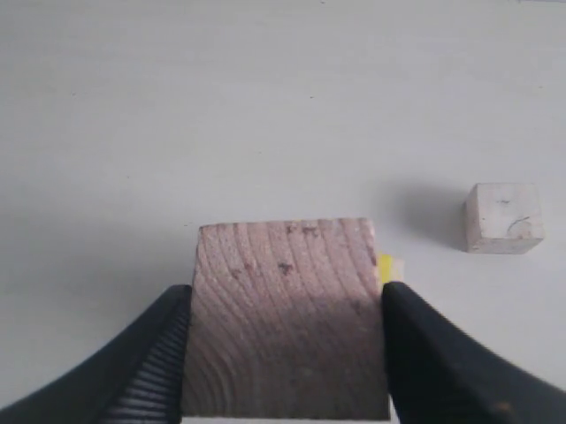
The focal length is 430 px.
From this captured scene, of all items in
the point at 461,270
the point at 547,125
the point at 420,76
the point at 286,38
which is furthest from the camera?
the point at 286,38

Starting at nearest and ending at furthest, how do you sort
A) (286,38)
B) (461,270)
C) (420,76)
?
(461,270)
(420,76)
(286,38)

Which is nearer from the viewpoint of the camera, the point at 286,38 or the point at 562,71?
the point at 562,71

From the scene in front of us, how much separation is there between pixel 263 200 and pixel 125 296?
0.137m

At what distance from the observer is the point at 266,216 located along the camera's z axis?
0.364 meters

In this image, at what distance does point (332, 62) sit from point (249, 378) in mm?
378

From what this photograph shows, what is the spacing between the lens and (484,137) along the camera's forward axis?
360mm

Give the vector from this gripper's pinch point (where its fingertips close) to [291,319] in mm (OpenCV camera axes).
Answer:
(1, -5, -20)

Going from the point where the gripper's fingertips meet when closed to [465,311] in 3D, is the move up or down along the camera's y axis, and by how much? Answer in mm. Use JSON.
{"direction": "down", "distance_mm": 48}

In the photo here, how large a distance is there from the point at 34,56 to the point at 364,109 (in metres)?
0.358

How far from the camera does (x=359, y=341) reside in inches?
3.91

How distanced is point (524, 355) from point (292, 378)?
0.270 m

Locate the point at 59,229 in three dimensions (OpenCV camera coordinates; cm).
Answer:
(-19.7, 3.0, 39.0)

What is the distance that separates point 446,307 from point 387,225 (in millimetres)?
73

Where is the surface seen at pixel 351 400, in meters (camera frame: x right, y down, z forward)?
(0.010, 0.031, 0.066)

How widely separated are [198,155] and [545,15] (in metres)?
0.336

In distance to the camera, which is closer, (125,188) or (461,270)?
(461,270)

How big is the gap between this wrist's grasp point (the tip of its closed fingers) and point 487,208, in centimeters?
22.4

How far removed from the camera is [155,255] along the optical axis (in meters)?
0.366

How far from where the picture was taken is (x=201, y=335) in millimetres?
103

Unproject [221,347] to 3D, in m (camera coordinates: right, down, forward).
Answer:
(-0.014, 0.035, 0.102)

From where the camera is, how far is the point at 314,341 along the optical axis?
86 millimetres

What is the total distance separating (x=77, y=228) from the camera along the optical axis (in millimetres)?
387

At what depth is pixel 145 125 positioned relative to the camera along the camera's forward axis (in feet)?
1.372

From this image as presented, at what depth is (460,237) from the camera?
1.089 feet

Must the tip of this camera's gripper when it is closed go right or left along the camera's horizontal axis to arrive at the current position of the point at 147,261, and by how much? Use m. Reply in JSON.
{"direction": "left", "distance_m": 0.114}

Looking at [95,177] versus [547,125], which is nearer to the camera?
[547,125]
